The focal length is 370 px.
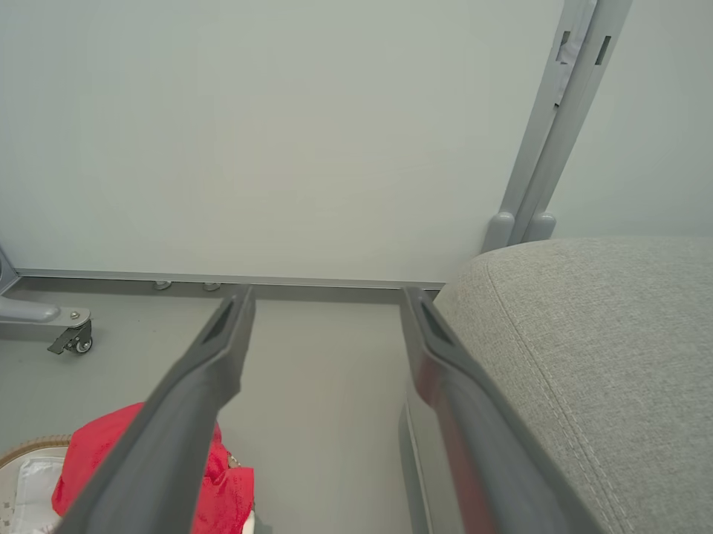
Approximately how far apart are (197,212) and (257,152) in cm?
16.0

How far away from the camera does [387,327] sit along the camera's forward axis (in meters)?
0.733

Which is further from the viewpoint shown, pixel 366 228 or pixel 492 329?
pixel 366 228

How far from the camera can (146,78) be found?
482mm

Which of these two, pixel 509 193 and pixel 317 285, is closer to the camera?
pixel 509 193

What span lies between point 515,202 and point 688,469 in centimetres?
49.7

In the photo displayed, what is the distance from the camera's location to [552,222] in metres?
0.650

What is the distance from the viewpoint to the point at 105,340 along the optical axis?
2.109ft

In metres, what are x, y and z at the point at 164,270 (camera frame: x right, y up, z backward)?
(-0.383, -0.008, -0.688)

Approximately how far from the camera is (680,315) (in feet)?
0.898

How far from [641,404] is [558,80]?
46.9cm

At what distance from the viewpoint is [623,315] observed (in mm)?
279

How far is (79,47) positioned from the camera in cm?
44.9

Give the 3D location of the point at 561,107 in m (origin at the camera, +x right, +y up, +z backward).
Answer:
(0.294, 0.230, -0.553)

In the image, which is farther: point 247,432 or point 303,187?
point 303,187

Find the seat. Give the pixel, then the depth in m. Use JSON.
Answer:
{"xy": [642, 349], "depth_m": 0.254}

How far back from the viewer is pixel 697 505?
0.183 meters

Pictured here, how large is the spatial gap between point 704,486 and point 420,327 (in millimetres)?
206
